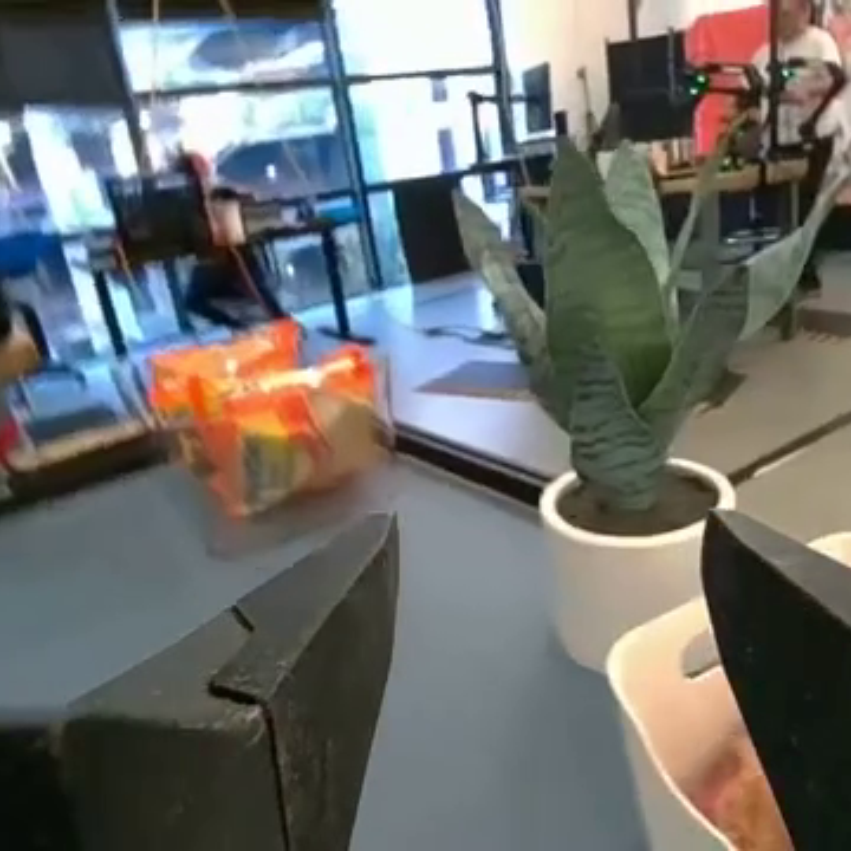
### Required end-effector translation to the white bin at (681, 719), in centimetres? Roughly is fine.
right 6, then down 14, then forward 13

